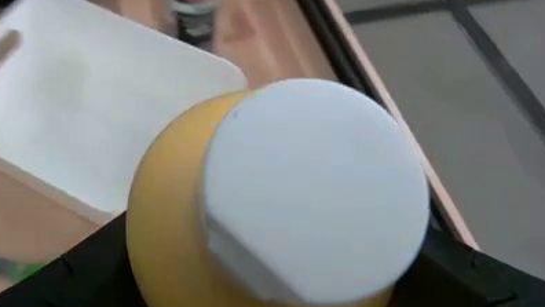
| camera-to-point at column 88, row 101 distance | 38.8 cm. |
| depth at the yellow-orange squeeze bottle seen at column 263, row 231 | 5.4 cm. |
| the point at column 364, row 2 behind the point at column 153, row 22 (depth) | 141.1 cm. |
| the point at column 485, row 29/the point at column 372, row 120 closer to camera | The point at column 372, row 120. |
